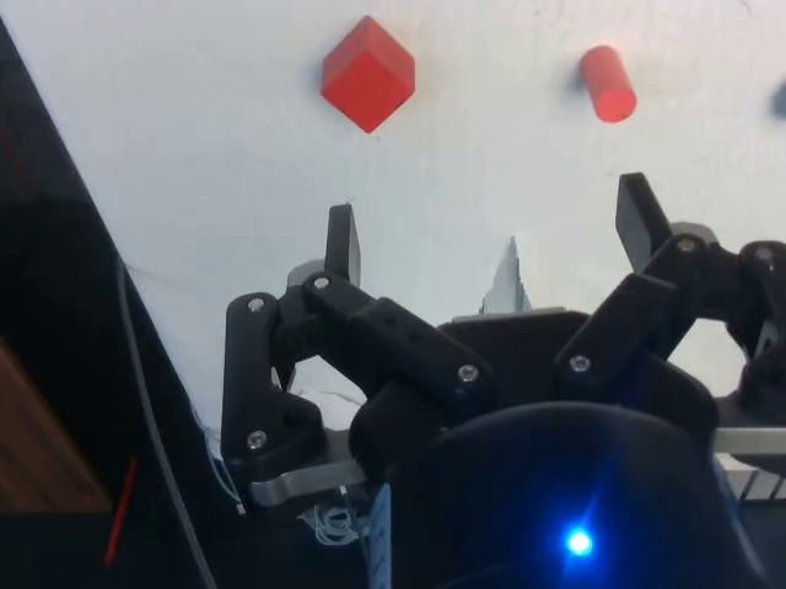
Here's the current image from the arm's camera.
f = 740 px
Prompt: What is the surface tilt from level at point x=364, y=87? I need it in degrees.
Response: About 2°.

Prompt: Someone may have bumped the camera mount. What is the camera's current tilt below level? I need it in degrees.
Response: About 44°.

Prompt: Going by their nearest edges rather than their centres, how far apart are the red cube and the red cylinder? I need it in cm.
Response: About 12.2 cm.

